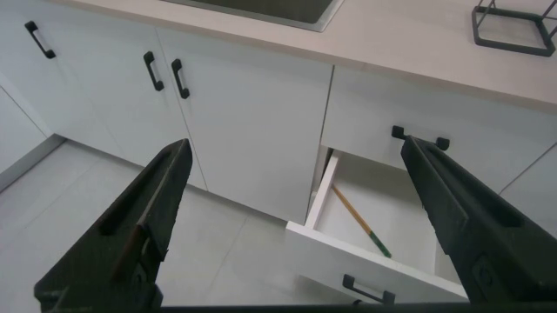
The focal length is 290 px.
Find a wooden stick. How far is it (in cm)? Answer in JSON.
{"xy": [352, 211], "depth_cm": 76.6}
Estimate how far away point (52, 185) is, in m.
1.226
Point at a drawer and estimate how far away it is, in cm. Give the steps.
Position in the image: (501, 134)
Endpoints: (328, 106), (538, 157)
Apparent span = sqrt((538 - 328)^2 + (157 - 106)^2) = 216 px
True span: about 38.4 cm
Distance from the camera = focal length * true span / apparent span = 290 * 38.4 / 216 = 51.6 cm
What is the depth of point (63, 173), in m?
1.262
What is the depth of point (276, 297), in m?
0.968
